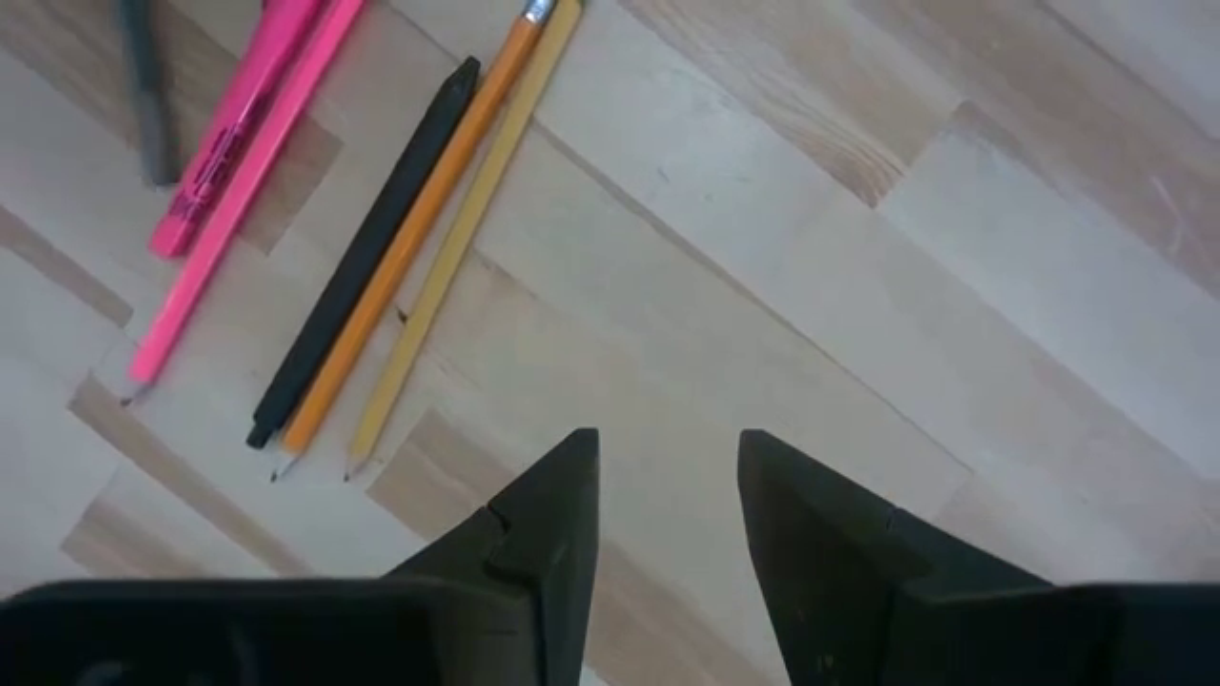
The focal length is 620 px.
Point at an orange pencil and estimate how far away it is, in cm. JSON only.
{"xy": [527, 27], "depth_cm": 19.2}
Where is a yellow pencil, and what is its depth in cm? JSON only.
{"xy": [485, 189], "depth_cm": 19.8}
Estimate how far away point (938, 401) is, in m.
0.198
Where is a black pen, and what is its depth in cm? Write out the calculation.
Position in the image: (412, 170)
Opposite edges: (254, 446), (476, 59)
Size in the image = sqrt((476 - 254)**2 + (446 - 59)**2) = 446 px
Physical size ~ 14.6 cm
Distance from the camera = focal length * physical size / size in the image = 620 * 14.6 / 446 = 20.3 cm
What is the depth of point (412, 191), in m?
0.197
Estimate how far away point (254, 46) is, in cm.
19.4
